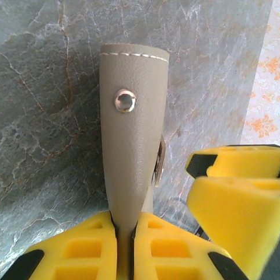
the tan card holder seen at (133, 151) separation from fingertips: 3.9 cm
